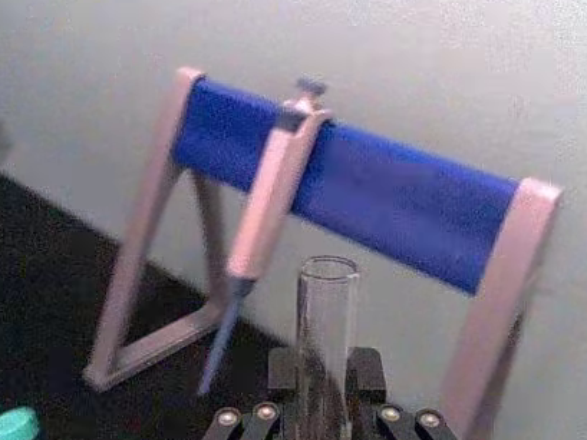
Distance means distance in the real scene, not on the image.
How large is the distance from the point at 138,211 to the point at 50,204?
0.400m

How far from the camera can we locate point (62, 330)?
0.556m

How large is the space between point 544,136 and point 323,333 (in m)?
0.317

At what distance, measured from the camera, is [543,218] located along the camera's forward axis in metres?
0.297

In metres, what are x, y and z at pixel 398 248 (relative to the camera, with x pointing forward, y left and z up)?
(0.347, -0.064, -0.017)

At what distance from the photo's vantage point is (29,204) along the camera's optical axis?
2.570ft

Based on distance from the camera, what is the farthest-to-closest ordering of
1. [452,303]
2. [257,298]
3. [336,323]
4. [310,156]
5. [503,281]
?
1. [257,298]
2. [452,303]
3. [310,156]
4. [503,281]
5. [336,323]

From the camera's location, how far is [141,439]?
452 mm

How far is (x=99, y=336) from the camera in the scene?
487 millimetres

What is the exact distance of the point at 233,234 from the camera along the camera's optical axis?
60.1cm

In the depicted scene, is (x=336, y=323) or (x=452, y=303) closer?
(x=336, y=323)

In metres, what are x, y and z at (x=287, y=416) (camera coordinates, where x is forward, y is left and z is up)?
(0.140, 0.001, -0.048)

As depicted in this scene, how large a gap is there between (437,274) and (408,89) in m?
0.176

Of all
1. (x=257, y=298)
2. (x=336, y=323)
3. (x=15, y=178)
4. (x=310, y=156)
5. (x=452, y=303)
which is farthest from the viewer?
(x=15, y=178)

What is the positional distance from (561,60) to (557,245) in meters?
0.133

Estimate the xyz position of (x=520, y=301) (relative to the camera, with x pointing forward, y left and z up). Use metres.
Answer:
(0.312, -0.125, -0.045)

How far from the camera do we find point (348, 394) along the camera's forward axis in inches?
5.74

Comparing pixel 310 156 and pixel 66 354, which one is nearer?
pixel 310 156

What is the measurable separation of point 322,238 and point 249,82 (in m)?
0.166

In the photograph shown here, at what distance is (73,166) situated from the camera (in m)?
0.757

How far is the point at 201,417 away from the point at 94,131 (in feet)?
1.308

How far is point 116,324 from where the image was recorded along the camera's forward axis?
1.566 feet

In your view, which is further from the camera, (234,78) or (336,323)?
(234,78)
